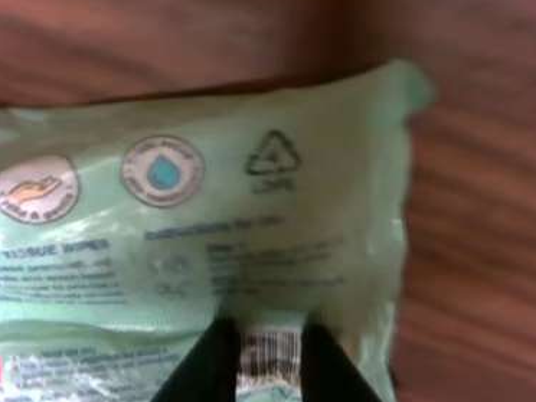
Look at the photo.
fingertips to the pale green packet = Left: 5 centimetres / up: 2 centimetres / forward: 1 centimetre
